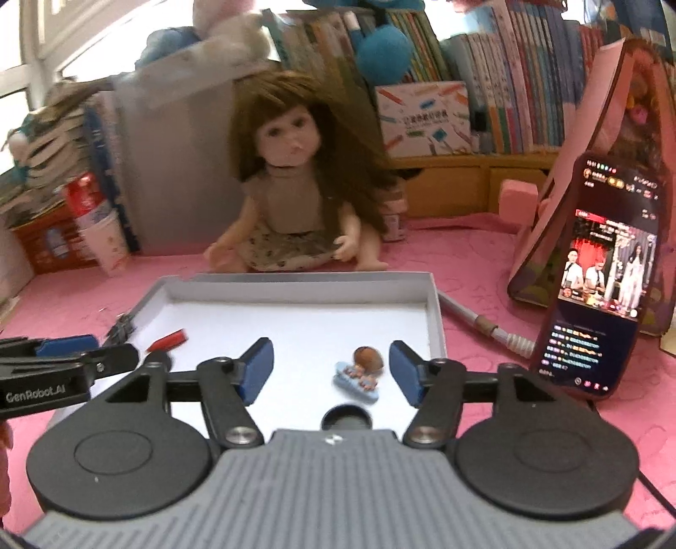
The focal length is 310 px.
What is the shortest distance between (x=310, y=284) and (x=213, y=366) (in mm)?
211

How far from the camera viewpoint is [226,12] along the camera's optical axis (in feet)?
1.183

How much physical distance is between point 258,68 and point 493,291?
0.392 metres

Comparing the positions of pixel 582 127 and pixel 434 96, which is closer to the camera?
pixel 582 127

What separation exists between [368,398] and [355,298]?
0.351ft

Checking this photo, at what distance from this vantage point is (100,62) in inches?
19.48

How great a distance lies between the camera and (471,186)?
38.1 cm

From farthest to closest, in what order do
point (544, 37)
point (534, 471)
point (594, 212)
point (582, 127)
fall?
point (544, 37) > point (582, 127) > point (594, 212) > point (534, 471)

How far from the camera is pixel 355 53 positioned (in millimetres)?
363

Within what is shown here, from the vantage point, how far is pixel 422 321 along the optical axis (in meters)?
0.266

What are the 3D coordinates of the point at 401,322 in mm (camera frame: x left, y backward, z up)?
(-60, -270, -47)

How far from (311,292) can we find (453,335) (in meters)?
0.138

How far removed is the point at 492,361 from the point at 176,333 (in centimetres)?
28.5

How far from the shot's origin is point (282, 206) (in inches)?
13.93

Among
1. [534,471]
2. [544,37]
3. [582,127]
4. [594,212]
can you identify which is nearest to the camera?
[534,471]

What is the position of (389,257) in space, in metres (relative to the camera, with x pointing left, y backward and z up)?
(-0.065, -0.367, 0.013)

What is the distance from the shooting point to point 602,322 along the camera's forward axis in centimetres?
15.5

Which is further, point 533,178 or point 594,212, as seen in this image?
point 533,178

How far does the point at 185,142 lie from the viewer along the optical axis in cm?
40.5

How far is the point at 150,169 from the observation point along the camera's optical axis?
426mm

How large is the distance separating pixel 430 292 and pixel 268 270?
0.189 m

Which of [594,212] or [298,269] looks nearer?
[594,212]

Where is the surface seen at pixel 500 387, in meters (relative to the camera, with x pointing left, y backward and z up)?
(-0.046, -0.073, -0.032)
